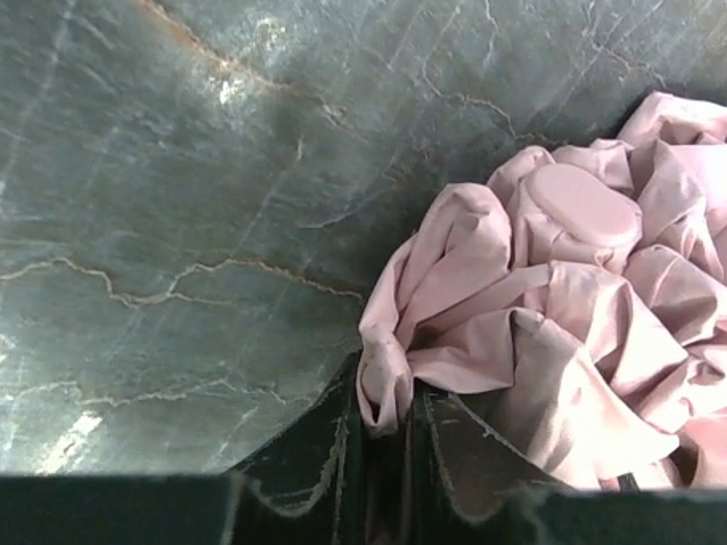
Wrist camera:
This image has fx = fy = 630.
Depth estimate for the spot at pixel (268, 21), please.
roughly 3.3 inches
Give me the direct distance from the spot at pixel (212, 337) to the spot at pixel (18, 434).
roughly 1.5 inches
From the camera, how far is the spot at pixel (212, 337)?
roughly 4.9 inches
